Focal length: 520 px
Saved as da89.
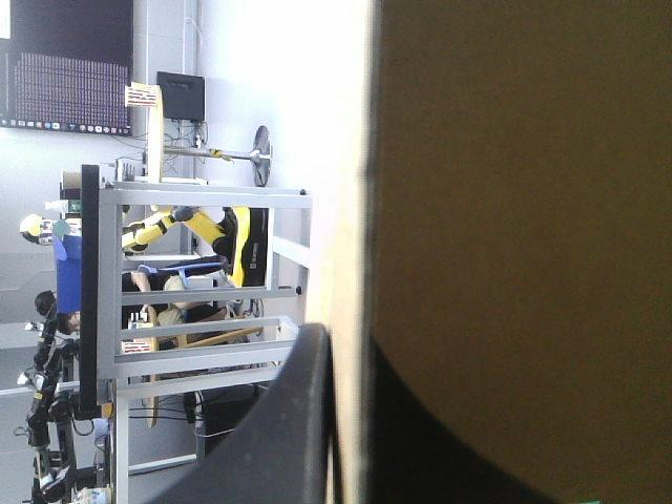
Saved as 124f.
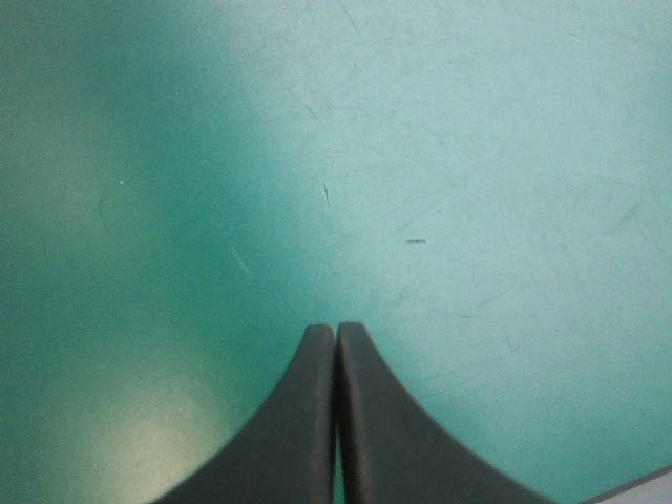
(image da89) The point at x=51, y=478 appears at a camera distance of 2.0 meters.
